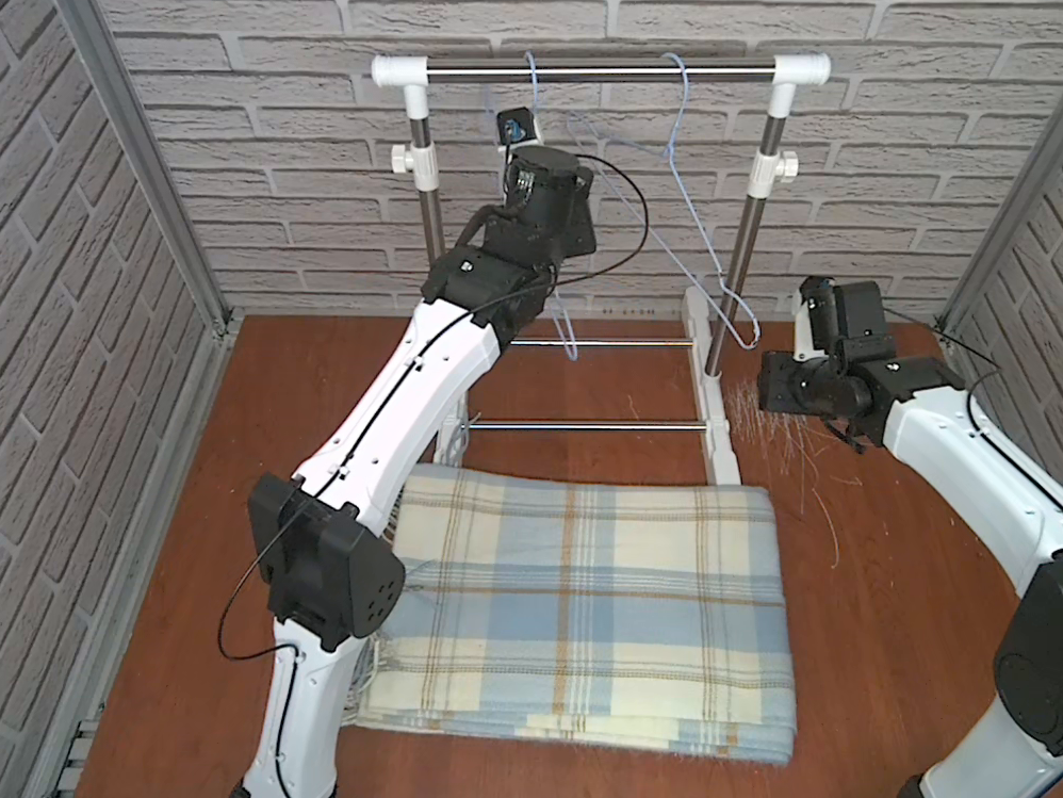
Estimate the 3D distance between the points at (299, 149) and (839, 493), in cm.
86.1
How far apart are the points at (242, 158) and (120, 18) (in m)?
0.21
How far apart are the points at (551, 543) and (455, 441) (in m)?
0.20
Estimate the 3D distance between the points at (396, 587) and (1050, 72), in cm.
98.3
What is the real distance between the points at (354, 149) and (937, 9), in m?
0.74
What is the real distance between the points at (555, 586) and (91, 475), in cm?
57.7
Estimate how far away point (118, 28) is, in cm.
91.7
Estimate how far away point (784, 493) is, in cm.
103.8
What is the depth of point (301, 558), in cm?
57.0
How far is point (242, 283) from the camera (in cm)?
122.6
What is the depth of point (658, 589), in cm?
89.3
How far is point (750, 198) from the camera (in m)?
0.85
